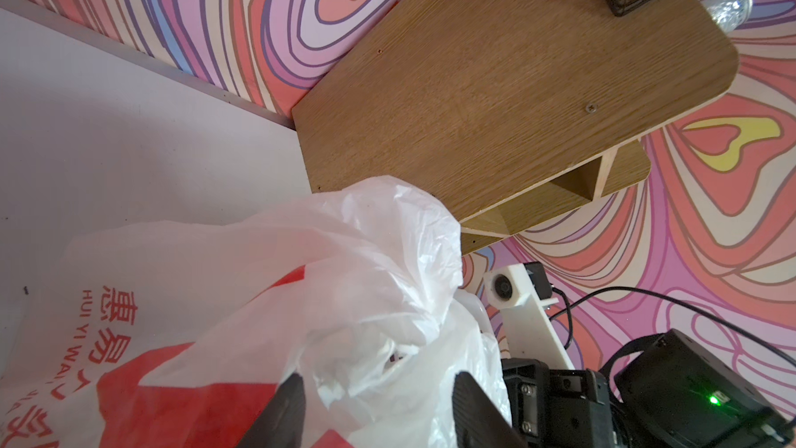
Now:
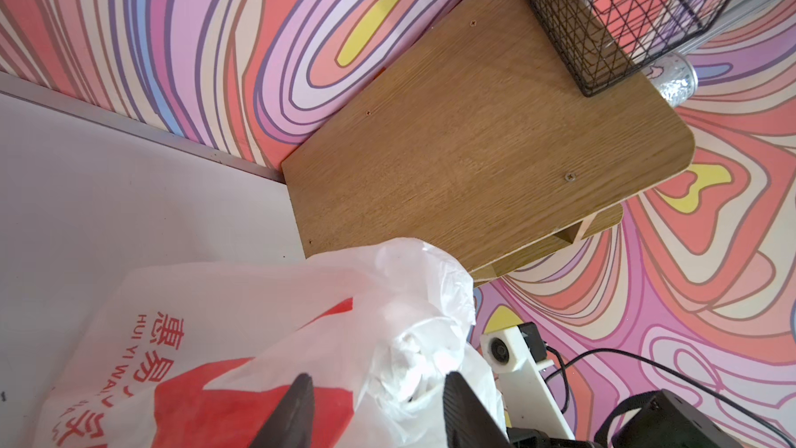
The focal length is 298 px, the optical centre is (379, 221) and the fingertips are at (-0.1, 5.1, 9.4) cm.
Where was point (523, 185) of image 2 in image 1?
[539, 120]
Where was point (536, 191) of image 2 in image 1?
[553, 125]
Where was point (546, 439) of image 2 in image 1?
[545, 369]
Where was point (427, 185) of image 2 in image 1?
[438, 125]
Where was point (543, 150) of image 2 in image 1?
[563, 80]
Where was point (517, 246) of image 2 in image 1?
[529, 185]
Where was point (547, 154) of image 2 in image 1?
[567, 84]
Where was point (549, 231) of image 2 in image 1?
[564, 167]
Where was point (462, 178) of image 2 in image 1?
[475, 115]
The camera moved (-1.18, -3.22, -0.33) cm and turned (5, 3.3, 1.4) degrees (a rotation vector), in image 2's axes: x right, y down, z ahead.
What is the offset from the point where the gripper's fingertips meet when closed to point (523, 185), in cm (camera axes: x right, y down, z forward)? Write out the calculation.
Match in image 1: (539, 120)
Lens distortion: small, but non-square pixels can throw off triangulation
Depth ≈ 28.7 cm
Right of the camera ≈ 13.9 cm
Down from the camera ≈ -3.2 cm
Offset = (right, down, depth) - fingertips = (13.9, -3.2, 28.7) - (-0.1, 5.1, 9.4) = (14.0, -8.3, 19.3) cm
Between the fingers? no
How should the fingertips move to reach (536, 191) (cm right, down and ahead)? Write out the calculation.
Match in image 1: (553, 125)
Lens distortion: small, but non-square pixels can throw off triangulation
Depth ≈ 28.0 cm
Right of the camera ≈ 14.8 cm
Down from the camera ≈ -2.6 cm
Offset = (right, down, depth) - fingertips = (14.8, -2.6, 28.0) - (-0.1, 5.1, 9.4) = (14.9, -7.7, 18.6) cm
Between the fingers? no
